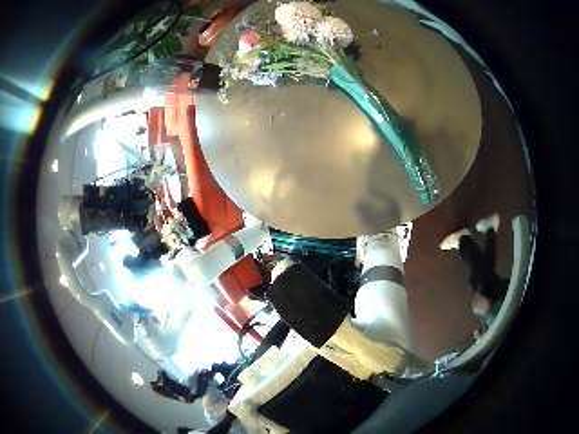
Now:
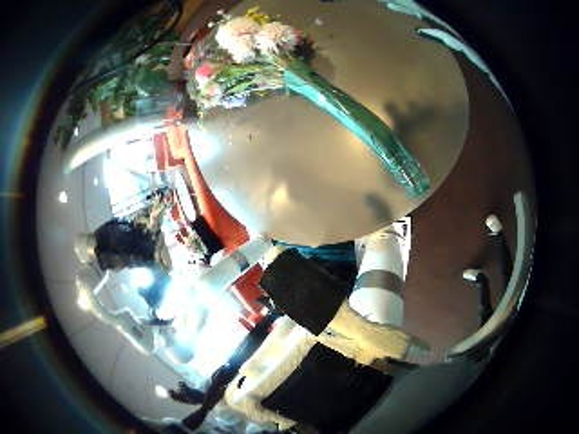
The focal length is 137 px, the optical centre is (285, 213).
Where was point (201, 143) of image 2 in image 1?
[208, 119]
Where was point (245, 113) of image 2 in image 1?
[270, 93]
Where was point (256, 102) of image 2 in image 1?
[286, 85]
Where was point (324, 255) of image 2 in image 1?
[323, 250]
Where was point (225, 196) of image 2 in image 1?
[226, 178]
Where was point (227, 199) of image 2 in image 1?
[227, 182]
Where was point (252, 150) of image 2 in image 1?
[270, 133]
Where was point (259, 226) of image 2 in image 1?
[258, 214]
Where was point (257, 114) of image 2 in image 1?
[284, 97]
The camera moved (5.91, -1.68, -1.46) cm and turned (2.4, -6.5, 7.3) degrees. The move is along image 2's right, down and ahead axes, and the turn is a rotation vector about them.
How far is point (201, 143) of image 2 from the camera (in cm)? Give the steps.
In image 1: (208, 119)
Lens distortion: too large to triangulate
Depth ~ 46.6 cm
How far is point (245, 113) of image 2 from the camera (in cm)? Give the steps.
In image 1: (270, 93)
Lens distortion: too large to triangulate
Depth ~ 28.7 cm
